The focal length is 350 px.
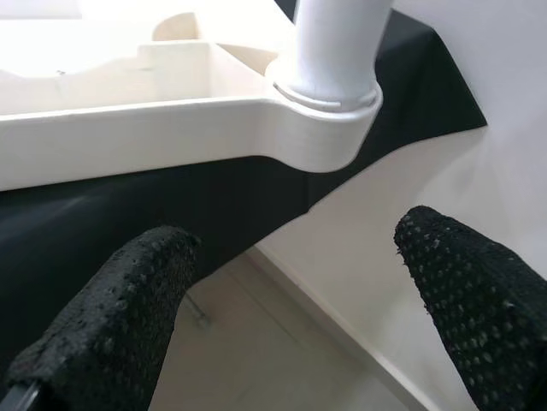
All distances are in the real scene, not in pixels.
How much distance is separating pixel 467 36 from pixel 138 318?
354 millimetres

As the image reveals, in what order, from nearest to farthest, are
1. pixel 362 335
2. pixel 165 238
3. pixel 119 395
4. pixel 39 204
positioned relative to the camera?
pixel 119 395, pixel 165 238, pixel 39 204, pixel 362 335

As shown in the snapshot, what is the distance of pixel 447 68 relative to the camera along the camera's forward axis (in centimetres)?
31.5

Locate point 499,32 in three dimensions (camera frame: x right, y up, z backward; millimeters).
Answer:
(187, 142, -289)

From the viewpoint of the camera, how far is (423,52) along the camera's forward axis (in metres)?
0.30

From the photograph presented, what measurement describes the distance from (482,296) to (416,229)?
0.087 ft

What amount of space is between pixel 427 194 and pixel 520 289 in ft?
1.27

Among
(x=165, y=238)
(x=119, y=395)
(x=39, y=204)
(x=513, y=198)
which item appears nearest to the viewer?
(x=119, y=395)

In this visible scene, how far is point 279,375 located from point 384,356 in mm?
244

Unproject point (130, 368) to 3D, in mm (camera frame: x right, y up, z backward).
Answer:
(-26, -29, -63)

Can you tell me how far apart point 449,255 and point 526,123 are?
30.1 centimetres

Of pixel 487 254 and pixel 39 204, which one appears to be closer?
pixel 487 254

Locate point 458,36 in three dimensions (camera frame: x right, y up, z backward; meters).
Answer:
(0.166, 0.151, -0.312)

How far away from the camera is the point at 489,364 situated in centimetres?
6.5

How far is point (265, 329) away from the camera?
85.7cm

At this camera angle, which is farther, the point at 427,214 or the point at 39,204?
the point at 39,204

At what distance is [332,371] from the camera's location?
82.6 centimetres

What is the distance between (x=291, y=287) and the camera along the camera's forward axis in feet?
2.86

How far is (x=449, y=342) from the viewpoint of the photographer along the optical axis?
0.255 feet

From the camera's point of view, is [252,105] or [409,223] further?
[252,105]

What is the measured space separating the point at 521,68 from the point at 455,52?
0.06m

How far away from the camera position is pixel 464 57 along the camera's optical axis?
31.5cm

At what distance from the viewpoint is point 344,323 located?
30.65 inches
